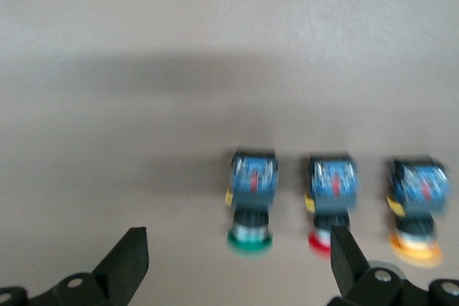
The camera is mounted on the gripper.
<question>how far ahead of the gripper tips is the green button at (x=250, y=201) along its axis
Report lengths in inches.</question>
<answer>2.9 in</answer>
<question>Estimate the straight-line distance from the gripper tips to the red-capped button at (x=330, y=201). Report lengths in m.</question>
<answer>0.097 m</answer>
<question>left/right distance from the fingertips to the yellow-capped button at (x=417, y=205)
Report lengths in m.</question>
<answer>0.132 m right</answer>
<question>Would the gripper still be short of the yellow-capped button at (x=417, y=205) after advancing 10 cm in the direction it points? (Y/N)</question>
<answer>N</answer>
